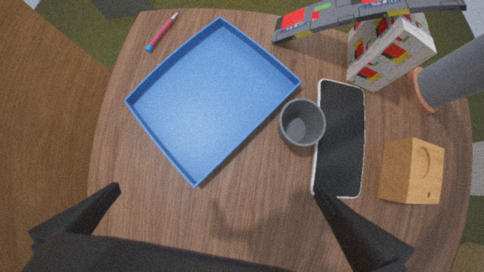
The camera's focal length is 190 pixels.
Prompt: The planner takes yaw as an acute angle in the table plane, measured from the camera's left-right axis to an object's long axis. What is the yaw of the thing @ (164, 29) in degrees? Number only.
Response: 63

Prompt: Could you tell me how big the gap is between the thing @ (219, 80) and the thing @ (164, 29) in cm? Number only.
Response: 4.6

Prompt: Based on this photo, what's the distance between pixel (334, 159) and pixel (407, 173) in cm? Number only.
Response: 10.3

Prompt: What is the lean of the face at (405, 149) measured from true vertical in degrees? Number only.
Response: 0

